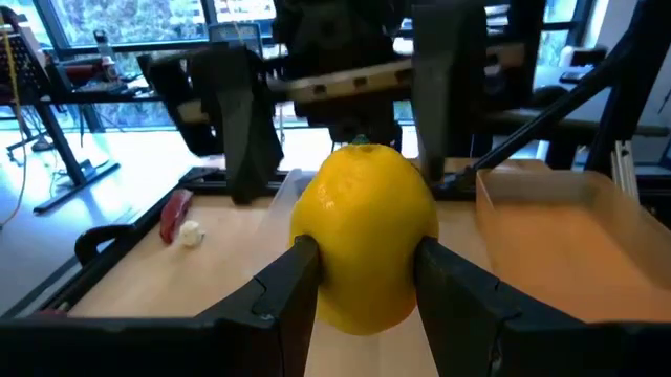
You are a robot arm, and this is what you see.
Prompt: Please give distance of the point at (495,282) from the point at (34,237). Answer in centimeters. Return JSON.
Response: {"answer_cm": 279.5}

Prompt: Please give distance of the point at (448,285) from the point at (343,154). Answer in centimeters. Return JSON.
Response: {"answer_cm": 4.7}

Prompt: Please give distance of the point at (358,290) from the point at (112,163). Answer in centimeters. Return JSON.
Response: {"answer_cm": 346.7}

Prompt: Where along the depth axis is the point at (34,237), counting from the camera? Answer in centimeters. Return JSON.
Response: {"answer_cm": 208.5}

Prompt: Work out whether the point at (112,163) or the point at (566,98) is the more distant one. Return JSON.
Response: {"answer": "point at (112,163)"}

Prompt: the depth at the point at (495,282)? Answer in centimeters. Return JSON.
Response: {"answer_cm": 7.3}

Prompt: Please tell me the depth of the point at (448,285) as seen from the camera. Answer in centimeters. Return JSON.
Response: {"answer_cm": 7.8}

Prompt: I need to know: is the point at (343,154) over 20 centimeters from the camera? Return JSON.
Response: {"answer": false}

